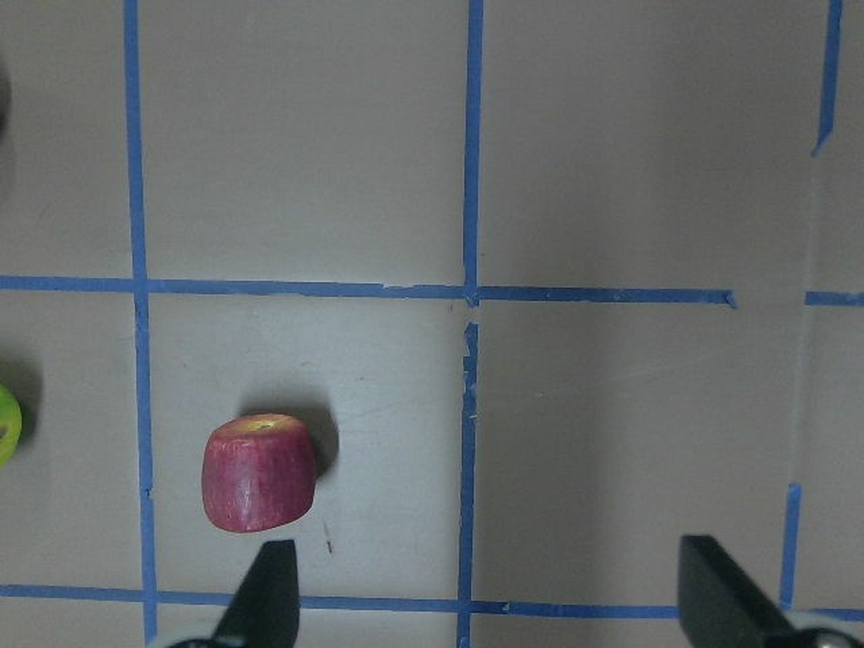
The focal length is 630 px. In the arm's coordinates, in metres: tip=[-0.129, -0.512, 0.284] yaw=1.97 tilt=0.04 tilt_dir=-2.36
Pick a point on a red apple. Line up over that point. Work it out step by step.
Red apple: at (259, 458)
Spot straight below the gripper: (462, 375)
Offset right in the image ≈ -0.130 m
Offset up in the image ≈ -0.042 m
Image right, in the arm's axes = (cos(yaw), sin(yaw)) = (cos(1.97), sin(1.97)) = (-0.389, 0.921)
Image up, in the arm's axes = (-sin(yaw), cos(yaw)) = (-0.921, -0.389)
Move = offset right · image right + offset up · image up = -0.130 · (-0.389, 0.921) + (-0.042) · (-0.921, -0.389) = (0.089, -0.103) m
Target = tip + move = (-0.129, -0.512) + (0.089, -0.103) = (-0.040, -0.615) m
Distance to move = √(0.089² + (-0.103)²) = 0.136 m
Lined up to begin with (within 0.02 m)? 0.136 ≥ 0.02, so no
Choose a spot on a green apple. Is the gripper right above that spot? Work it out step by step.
Green apple: at (10, 412)
Spot straight below the gripper: (462, 375)
Offset right in the image ≈ -0.322 m
Offset up in the image ≈ -0.019 m
Image right, in the arm's axes = (cos(yaw), sin(yaw)) = (cos(1.97), sin(1.97)) = (-0.389, 0.921)
Image up, in the arm's axes = (-sin(yaw), cos(yaw)) = (-0.921, -0.389)
Move = offset right · image right + offset up · image up = -0.322 · (-0.389, 0.921) + (-0.019) · (-0.921, -0.389) = (0.143, -0.289) m
Target = tip + move = (-0.129, -0.512) + (0.143, -0.289) = (0.014, -0.801) m
Distance to move = √(0.143² + (-0.289)²) = 0.322 m
Lined up (within 0.02 m)? 0.322 ≥ 0.02, so no
